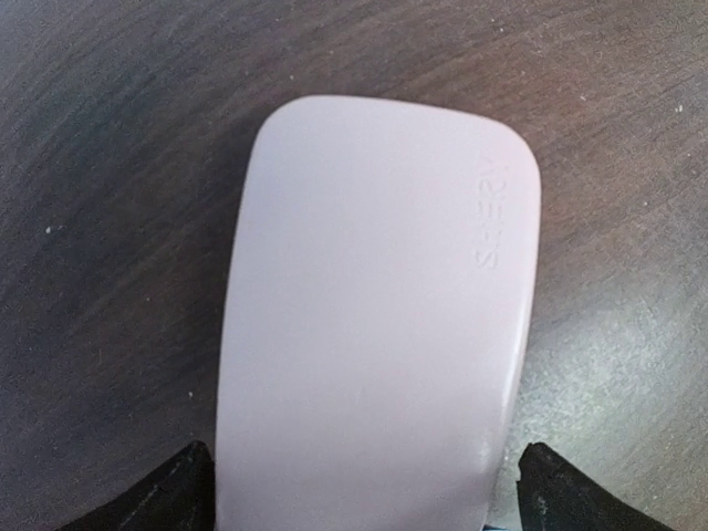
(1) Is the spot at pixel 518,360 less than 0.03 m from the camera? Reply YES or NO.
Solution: NO
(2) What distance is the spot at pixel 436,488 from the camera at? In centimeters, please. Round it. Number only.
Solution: 7
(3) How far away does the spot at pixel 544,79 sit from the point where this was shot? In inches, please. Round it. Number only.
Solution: 4
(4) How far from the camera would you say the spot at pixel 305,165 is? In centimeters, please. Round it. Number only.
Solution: 8
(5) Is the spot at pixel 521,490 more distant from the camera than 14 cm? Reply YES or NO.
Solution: NO
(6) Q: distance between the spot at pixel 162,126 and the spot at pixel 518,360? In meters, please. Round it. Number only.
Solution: 0.13
